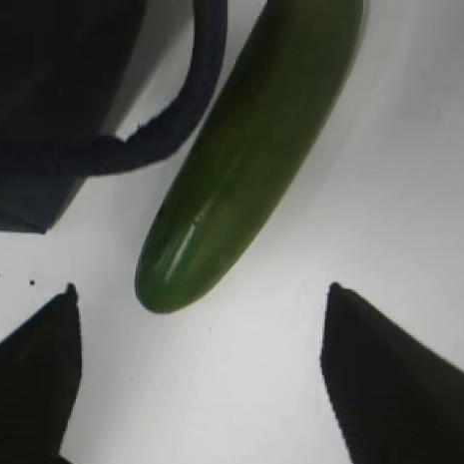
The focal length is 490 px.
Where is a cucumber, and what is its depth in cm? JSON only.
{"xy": [277, 99], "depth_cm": 21.0}
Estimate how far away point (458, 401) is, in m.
0.073
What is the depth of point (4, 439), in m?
0.078
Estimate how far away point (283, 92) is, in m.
0.209
